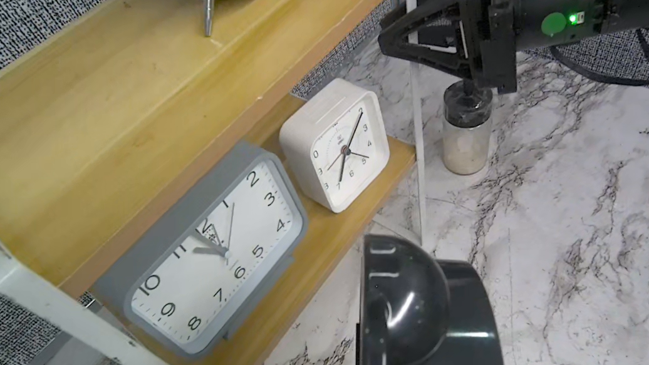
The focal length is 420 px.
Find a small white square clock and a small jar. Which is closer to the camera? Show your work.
Small white square clock: pixel (333, 137), depth ≈ 34.6 cm
Small jar: pixel (467, 153), depth ≈ 56.4 cm
Comparison: 34.6 < 56.4
Closer: small white square clock
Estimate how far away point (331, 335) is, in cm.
49.3
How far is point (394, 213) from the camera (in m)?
0.576
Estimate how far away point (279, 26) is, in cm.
26.1
